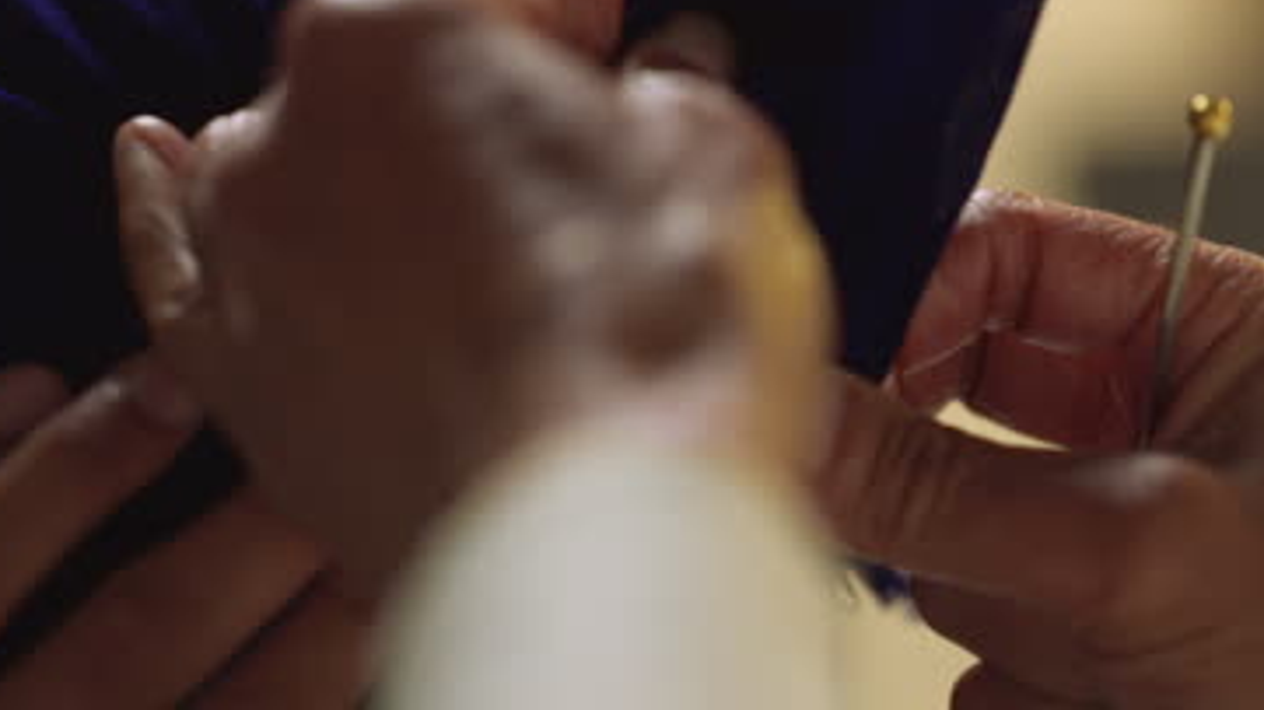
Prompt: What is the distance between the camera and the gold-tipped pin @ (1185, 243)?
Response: 39.5 centimetres

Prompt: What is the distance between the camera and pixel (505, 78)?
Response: 28.7 centimetres

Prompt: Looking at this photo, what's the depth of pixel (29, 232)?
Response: 36.8 centimetres

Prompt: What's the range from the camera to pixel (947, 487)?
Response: 37.0 centimetres

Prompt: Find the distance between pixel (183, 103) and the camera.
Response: 37.7 centimetres

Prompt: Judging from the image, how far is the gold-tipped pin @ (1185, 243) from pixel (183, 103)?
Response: 15.6 centimetres

